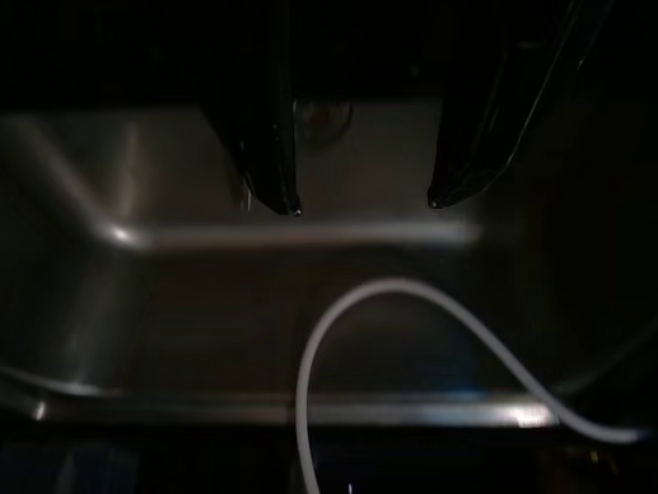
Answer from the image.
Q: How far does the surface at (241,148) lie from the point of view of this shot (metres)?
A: About 0.084m.
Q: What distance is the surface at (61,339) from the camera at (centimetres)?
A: Roughly 46.5cm.
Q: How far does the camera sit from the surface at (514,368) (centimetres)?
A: About 43.9cm.
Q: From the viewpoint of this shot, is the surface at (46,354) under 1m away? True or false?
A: True
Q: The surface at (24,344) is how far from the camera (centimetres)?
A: 43.4cm from the camera.
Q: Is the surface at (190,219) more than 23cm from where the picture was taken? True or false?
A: True
